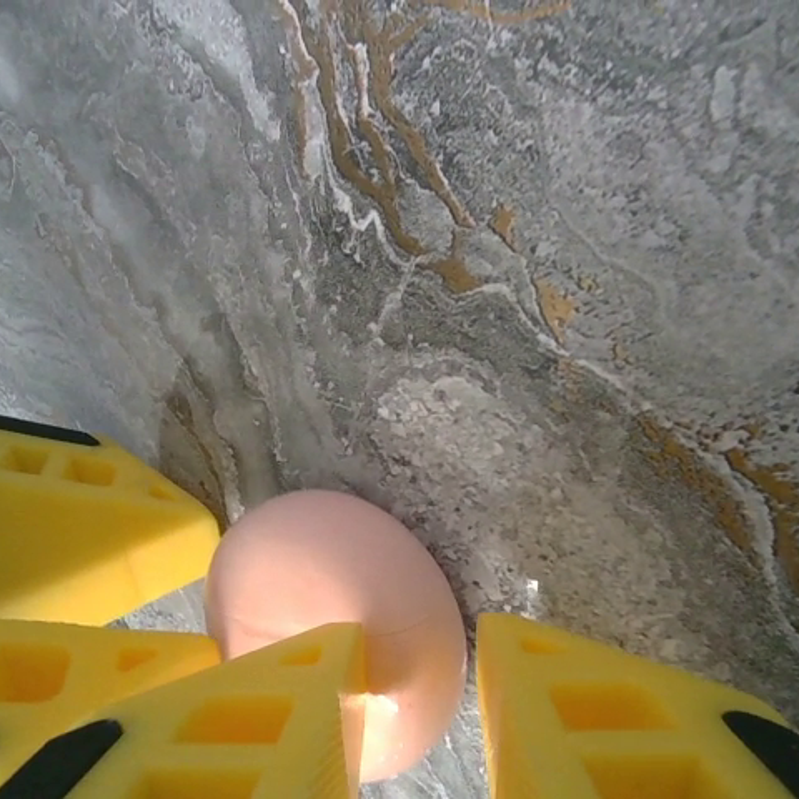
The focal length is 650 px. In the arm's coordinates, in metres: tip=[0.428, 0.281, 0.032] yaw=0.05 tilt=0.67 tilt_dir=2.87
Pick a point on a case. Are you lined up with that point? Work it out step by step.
Case: at (312, 575)
Where the gripper would land if it went straight down: (420, 646)
Gap right in the picture ≈ -0.018 m
Gap up in the picture ≈ 0.008 m
Picture right, in the arm's axes = (cos(yaw), sin(yaw)) = (cos(0.05), sin(0.05)) = (0.999, 0.050)
Picture up, in the arm's axes = (-sin(yaw), cos(yaw)) = (-0.050, 0.999)
Move = gap right × picture right + gap up × picture up = -0.018 × (0.999, 0.050) + 0.008 × (-0.050, 0.999) = (-0.018, 0.007) m
New position = tip + move = (0.428, 0.281) + (-0.018, 0.007) = (0.410, 0.288) m
Distance to move = √((-0.018)² + 0.007²) = 0.019 m
Lined up (within 0.02 m)? 0.019 < 0.02, so yes
